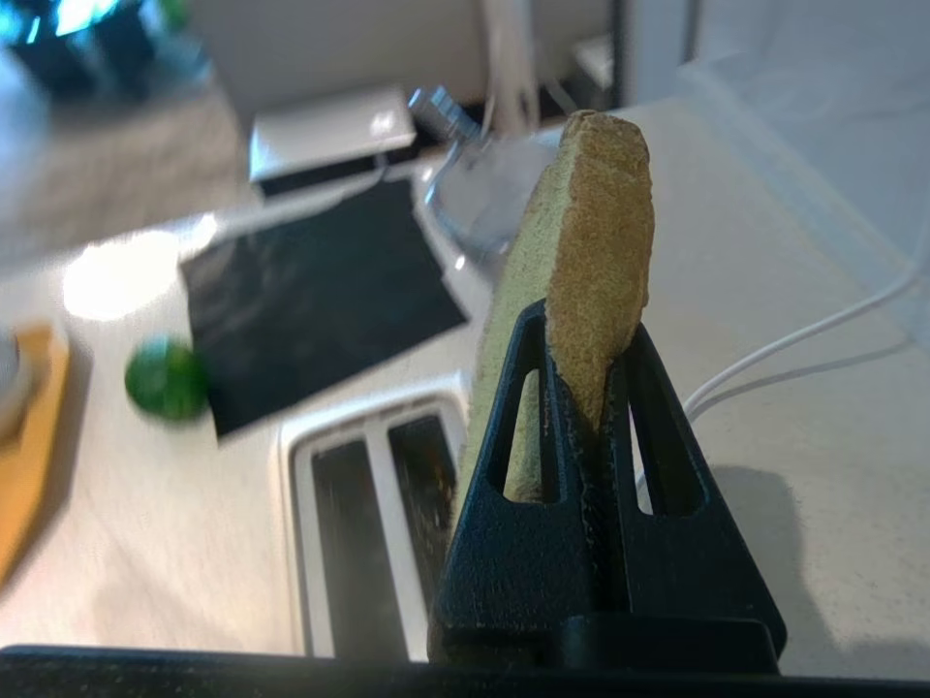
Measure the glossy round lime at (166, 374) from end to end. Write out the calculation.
True size ≈ 7.4 cm
Endpoints: (166, 337), (166, 419)
Size in the image = 419 - 337 = 82 px
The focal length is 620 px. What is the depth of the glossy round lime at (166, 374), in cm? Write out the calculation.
Distance from the camera = focal length * true size / size in the image = 620 * 7.4 / 82 = 56.0 cm
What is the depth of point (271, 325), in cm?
64.1
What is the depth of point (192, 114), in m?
2.836
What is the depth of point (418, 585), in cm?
29.3
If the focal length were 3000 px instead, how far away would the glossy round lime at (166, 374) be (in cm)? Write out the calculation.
Distance from the camera = focal length * true size / size in the image = 3000 * 7.4 / 82 = 270.7 cm
